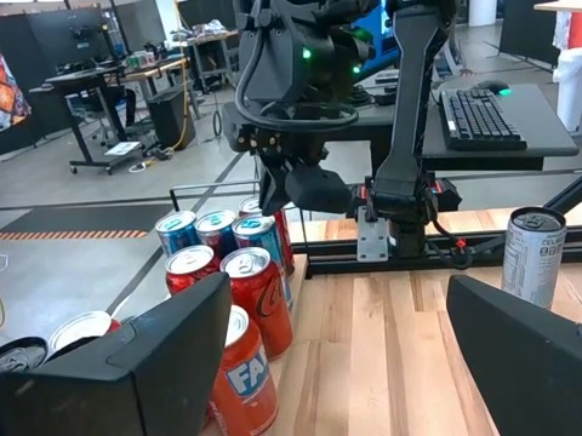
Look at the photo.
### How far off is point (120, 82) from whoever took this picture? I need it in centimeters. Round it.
It's 406 centimeters away.

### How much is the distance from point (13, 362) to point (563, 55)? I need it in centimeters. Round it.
roughly 376 centimeters

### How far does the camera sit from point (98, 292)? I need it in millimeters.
Close to 2261 millimeters.

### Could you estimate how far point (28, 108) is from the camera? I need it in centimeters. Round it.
It's about 526 centimeters away.

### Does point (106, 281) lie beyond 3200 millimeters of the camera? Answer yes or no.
no

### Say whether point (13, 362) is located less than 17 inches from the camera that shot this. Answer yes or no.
yes

